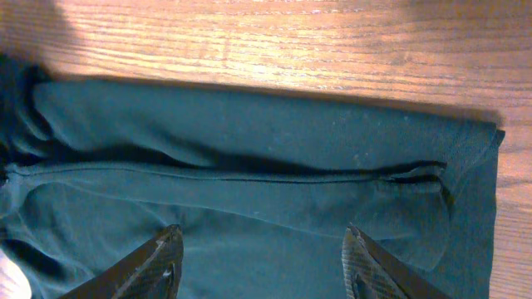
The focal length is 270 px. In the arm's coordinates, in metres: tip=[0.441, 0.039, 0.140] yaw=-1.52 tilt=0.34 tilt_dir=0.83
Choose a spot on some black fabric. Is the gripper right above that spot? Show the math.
Black fabric: at (258, 169)
Where the gripper would land: (305, 157)
Error right in the image ~ -0.043 m
Error up in the image ~ -0.013 m
Image right, in the arm's axes = (cos(yaw), sin(yaw)) = (cos(-1.52), sin(-1.52)) = (0.051, -0.999)
Image up, in the arm's axes = (-sin(yaw), cos(yaw)) = (0.999, 0.051)
Move = error right * image right + error up * image up = -0.043 * (0.051, -0.999) + (-0.013) * (0.999, 0.051) = (-0.015, 0.042) m
New position = tip + move = (0.441, 0.039) + (-0.015, 0.042) = (0.426, 0.081) m
Distance to move = sqrt((-0.015)**2 + 0.042**2) = 0.045 m
Lined up (within 0.02 m)? 0.045 >= 0.02, so no
